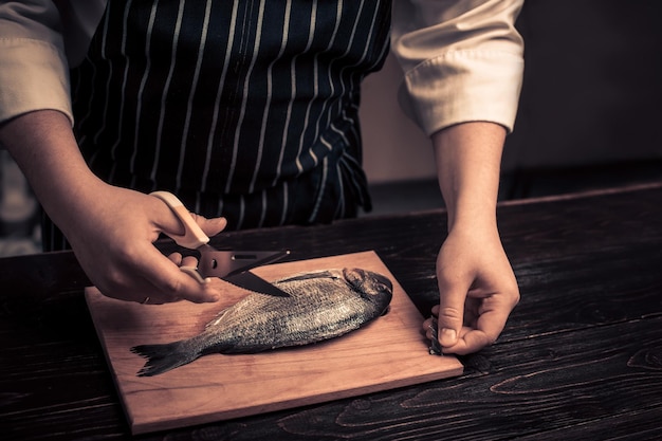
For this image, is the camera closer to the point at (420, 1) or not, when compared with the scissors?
No.
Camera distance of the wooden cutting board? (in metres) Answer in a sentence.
Seen from the camera, the wooden cutting board lies at a depth of 1.22 m.
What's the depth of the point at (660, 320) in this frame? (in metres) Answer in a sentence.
The image puts the point at (660, 320) at a depth of 1.39 m.
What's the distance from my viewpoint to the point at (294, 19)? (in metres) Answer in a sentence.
The range from the camera to the point at (294, 19) is 1.39 m.
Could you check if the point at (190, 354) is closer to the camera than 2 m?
Yes.
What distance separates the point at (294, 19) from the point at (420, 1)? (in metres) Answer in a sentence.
A string stretched from the point at (294, 19) to the point at (420, 1) would measure 0.19 m.
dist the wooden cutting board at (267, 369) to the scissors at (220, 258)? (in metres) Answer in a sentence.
The actual distance between the wooden cutting board at (267, 369) and the scissors at (220, 258) is close to 0.12 m.
